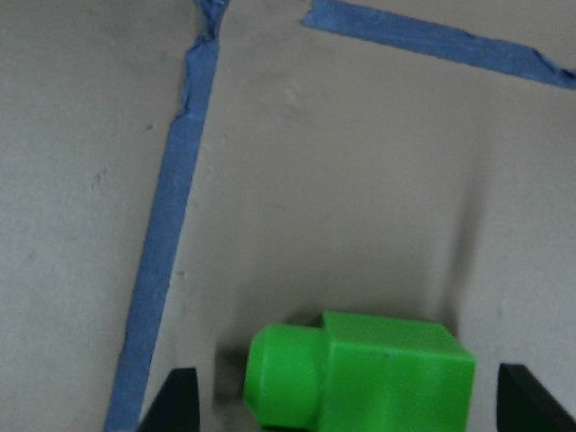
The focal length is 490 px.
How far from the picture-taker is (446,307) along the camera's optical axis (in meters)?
0.157

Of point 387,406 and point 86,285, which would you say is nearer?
point 387,406

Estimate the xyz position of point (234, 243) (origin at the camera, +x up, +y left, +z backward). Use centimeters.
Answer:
(-0.9, 1.7, -15.5)

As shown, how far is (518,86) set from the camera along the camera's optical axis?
0.151 m

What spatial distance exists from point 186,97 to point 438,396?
0.110 m

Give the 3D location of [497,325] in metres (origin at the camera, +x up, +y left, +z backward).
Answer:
(-0.035, -0.067, -0.157)

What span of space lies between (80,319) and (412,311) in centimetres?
10.4

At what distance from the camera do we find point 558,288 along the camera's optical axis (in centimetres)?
15.6

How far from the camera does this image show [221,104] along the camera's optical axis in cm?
15.1

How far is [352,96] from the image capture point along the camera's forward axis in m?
0.151

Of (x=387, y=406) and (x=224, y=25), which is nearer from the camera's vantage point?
(x=387, y=406)

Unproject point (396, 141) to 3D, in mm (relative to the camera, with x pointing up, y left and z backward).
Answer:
(24, -34, -152)

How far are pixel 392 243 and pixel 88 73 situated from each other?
107mm

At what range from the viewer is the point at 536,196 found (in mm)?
154

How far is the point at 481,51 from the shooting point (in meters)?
0.150

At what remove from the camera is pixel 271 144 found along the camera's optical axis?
0.152m

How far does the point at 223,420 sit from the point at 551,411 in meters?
0.096

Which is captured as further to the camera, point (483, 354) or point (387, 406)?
point (483, 354)

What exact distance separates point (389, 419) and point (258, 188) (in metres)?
0.075

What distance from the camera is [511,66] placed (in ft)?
0.492

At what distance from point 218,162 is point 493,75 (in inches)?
3.55
